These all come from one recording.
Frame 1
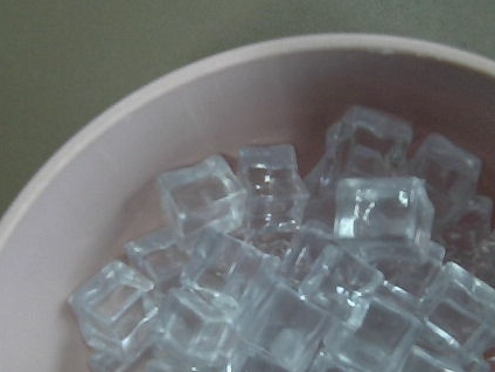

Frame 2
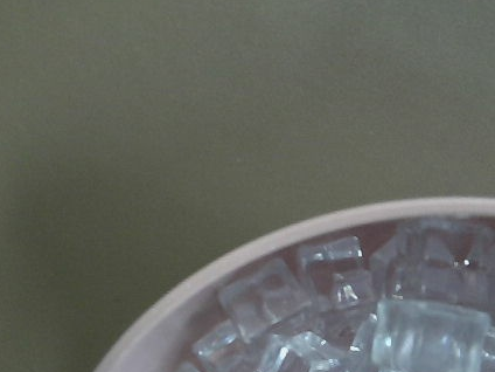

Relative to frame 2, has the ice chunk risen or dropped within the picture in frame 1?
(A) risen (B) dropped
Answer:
(A) risen
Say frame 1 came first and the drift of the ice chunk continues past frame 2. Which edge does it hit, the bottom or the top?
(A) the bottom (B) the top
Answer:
(A) the bottom
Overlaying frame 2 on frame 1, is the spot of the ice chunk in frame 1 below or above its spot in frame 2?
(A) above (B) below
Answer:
(A) above
